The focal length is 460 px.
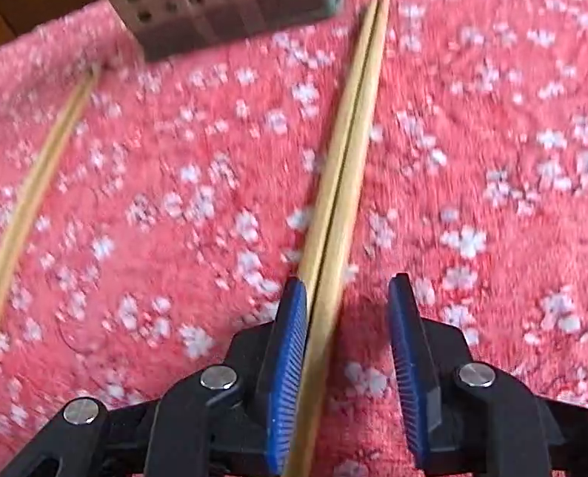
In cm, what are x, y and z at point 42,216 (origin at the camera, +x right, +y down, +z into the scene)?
(-13.3, -0.7, 21.5)

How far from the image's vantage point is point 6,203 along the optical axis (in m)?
0.237

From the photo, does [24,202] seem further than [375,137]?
Yes

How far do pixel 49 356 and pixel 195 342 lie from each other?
0.072m

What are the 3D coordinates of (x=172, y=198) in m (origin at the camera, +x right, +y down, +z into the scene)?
(-0.051, -0.016, 0.186)

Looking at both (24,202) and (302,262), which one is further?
(24,202)

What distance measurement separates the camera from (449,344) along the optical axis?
0.091 metres

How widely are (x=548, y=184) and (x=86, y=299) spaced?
0.585 ft

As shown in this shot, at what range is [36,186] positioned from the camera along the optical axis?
22.9 centimetres

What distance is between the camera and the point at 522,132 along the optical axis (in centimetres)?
14.5

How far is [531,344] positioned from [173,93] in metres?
0.205

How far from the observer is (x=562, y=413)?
71 millimetres

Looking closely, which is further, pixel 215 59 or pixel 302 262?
pixel 215 59

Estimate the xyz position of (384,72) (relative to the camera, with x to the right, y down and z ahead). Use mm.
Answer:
(38, -71, 184)

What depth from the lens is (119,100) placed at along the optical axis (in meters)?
0.247

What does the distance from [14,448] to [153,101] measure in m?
0.186

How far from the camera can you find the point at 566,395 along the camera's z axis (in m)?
0.100

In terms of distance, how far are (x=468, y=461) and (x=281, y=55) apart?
200mm

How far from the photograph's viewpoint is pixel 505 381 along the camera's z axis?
76 millimetres

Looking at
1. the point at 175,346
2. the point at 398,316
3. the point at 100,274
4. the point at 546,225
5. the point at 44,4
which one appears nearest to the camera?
the point at 398,316

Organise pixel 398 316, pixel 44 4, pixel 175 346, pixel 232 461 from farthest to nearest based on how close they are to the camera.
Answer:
pixel 44 4
pixel 175 346
pixel 398 316
pixel 232 461

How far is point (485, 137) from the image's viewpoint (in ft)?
0.490

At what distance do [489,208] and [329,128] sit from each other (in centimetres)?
7.2
